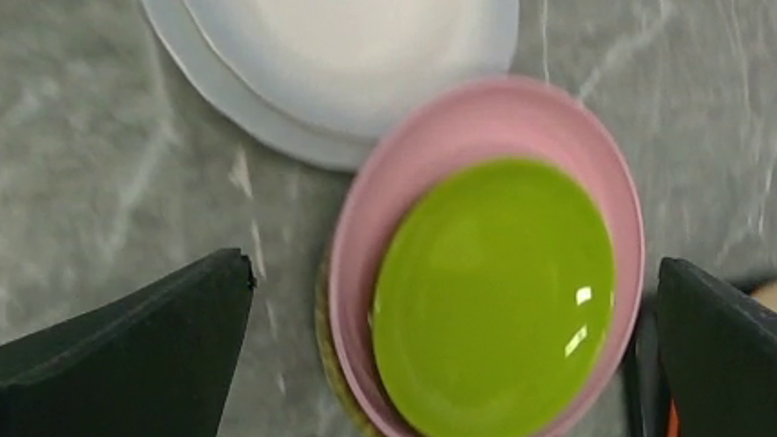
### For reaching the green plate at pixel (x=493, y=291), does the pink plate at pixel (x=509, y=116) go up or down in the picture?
down

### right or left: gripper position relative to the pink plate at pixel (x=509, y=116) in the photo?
left

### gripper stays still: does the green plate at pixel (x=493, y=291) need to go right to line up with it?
no

